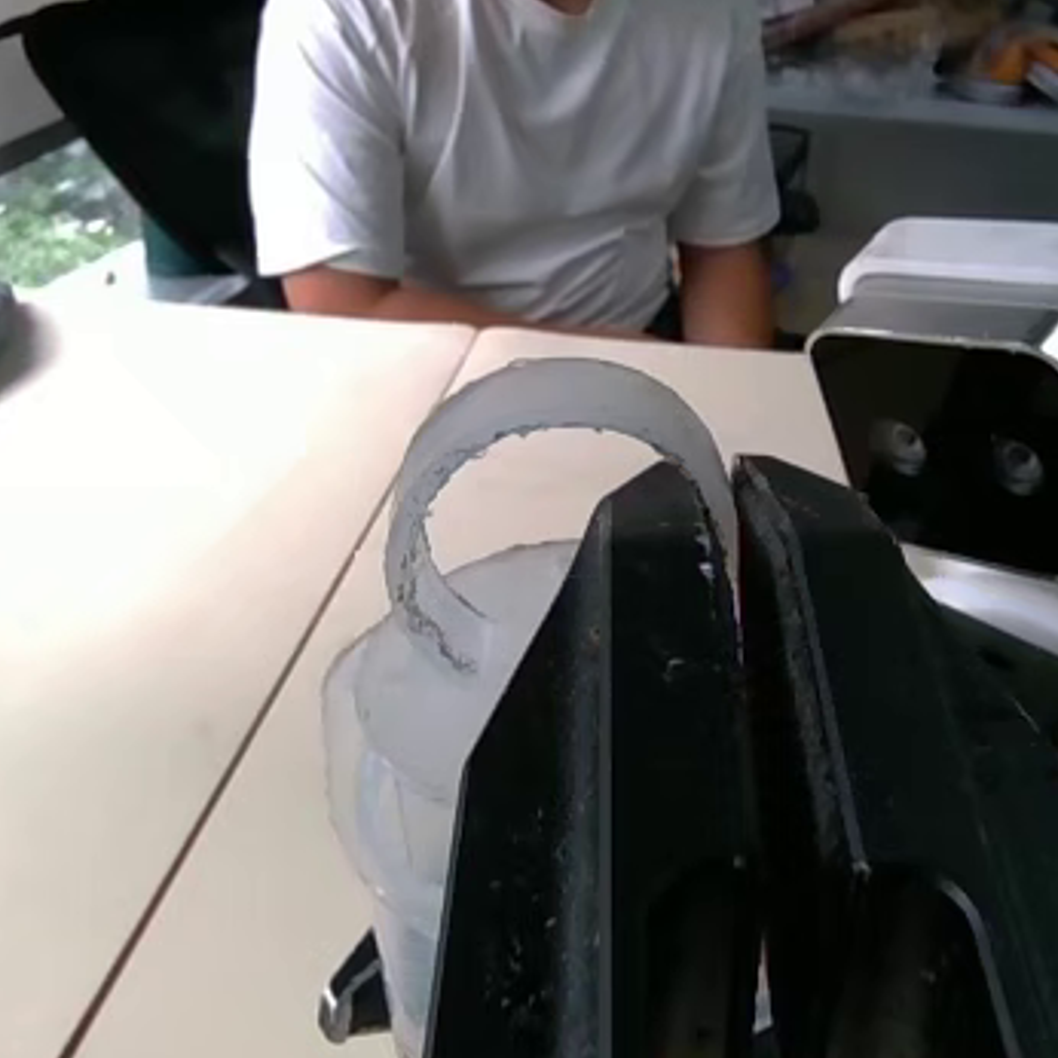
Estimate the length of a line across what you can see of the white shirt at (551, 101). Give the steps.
Actual size: about 45.6 cm
Opposite edges: (262, 51), (765, 139)
Size in the image = sqrt((765 - 262)^2 + (139 - 51)^2) = 511 px
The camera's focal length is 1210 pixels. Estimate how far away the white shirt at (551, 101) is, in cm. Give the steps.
Distance = focal length * actual size / size in the image = 1210 * 45.6 / 511 = 108.0 cm
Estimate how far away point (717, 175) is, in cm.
112.9
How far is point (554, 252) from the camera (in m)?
1.091
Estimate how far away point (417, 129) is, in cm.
99.7
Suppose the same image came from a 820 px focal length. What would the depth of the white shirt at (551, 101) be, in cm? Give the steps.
Distance = focal length * actual size / size in the image = 820 * 45.6 / 511 = 73.2 cm
